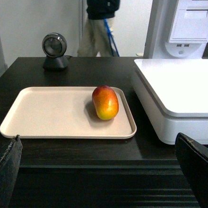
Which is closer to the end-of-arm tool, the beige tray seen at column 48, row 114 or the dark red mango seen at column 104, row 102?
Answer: the dark red mango
